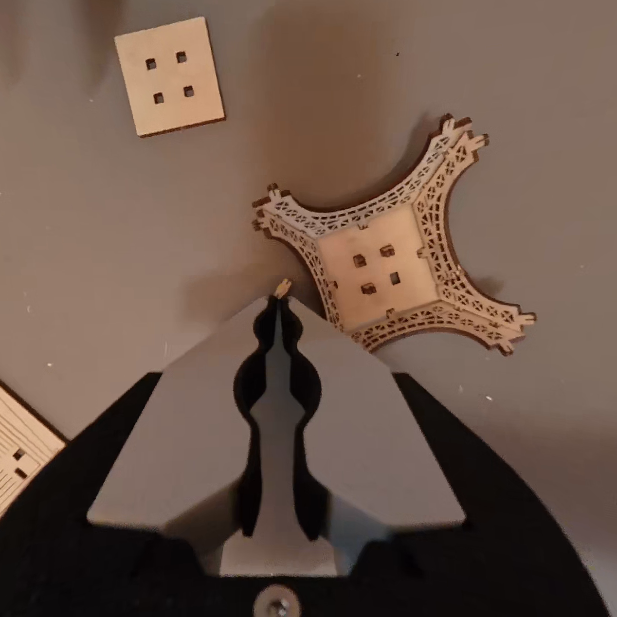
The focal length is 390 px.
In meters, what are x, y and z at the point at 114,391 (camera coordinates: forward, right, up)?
(0.154, -0.082, -0.035)

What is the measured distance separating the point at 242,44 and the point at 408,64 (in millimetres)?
59

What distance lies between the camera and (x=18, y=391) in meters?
0.15

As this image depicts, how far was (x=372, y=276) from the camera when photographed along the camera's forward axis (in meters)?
0.15

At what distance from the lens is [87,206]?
0.15m

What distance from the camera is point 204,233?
151 mm

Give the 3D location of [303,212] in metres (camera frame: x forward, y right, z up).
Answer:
(0.135, -0.003, 0.031)

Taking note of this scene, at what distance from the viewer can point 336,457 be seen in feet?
0.24

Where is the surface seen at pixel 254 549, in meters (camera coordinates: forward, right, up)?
(0.166, -0.025, -0.109)

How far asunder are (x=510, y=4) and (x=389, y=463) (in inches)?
6.38

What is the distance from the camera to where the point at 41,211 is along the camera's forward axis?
145 mm

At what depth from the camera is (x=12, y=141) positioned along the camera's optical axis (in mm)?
142

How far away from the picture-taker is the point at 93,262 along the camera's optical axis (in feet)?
0.49

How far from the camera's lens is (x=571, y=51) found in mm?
153
